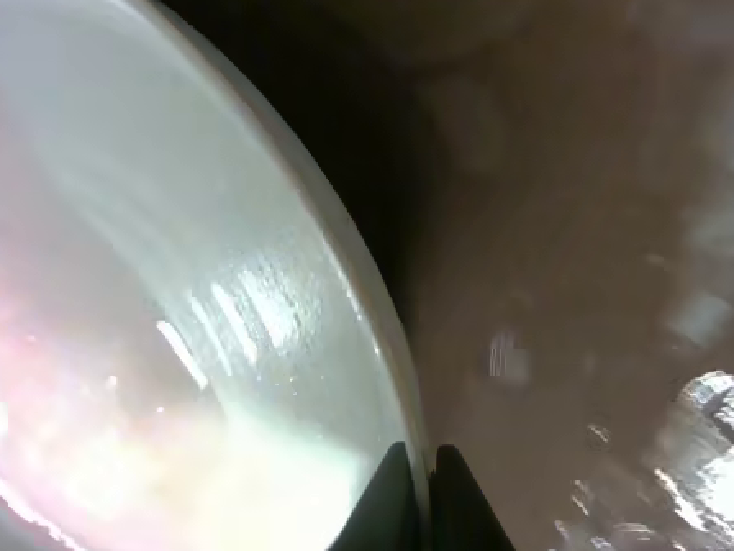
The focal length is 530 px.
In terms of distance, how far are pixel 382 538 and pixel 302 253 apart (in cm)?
5.3

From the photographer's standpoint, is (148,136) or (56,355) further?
(56,355)

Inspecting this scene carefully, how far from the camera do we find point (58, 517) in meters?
0.14

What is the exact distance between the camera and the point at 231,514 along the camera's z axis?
125 millimetres

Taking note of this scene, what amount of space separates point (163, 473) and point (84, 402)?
2.5 centimetres

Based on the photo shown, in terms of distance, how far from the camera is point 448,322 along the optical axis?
114mm

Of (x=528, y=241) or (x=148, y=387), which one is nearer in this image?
(x=528, y=241)

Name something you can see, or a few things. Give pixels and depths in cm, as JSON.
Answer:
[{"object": "tray floor", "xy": [690, 228], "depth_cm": 9.2}]

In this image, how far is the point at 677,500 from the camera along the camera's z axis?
0.11 metres

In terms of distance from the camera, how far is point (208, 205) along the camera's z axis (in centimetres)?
10.5

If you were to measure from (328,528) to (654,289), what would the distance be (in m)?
0.08

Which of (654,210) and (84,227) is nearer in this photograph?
(654,210)

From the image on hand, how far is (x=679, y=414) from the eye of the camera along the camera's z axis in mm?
104

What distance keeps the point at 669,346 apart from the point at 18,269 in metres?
0.14

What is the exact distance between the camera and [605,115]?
9.0cm

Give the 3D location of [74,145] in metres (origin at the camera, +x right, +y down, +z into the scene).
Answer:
(-0.058, -0.026, 0.111)

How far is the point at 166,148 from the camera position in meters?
0.10

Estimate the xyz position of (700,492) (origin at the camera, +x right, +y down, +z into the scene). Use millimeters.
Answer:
(72, 47, 107)
